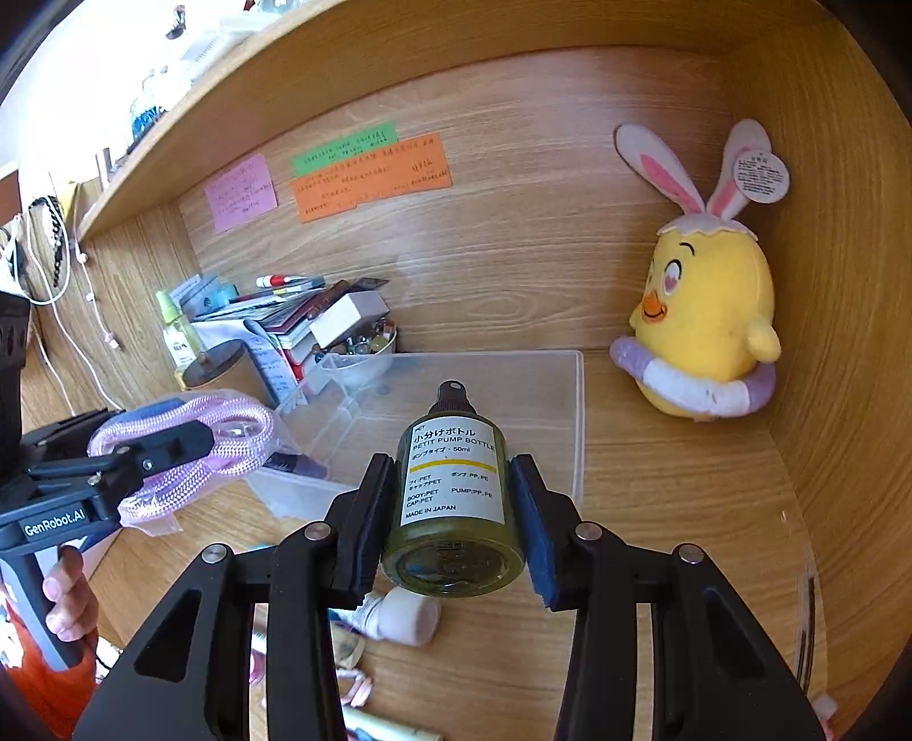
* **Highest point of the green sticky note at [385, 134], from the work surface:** 29.8 cm.
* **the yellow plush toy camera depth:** 20.8 cm.
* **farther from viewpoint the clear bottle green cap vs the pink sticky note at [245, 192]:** The pink sticky note.
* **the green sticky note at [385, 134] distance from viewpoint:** 31.6 cm.
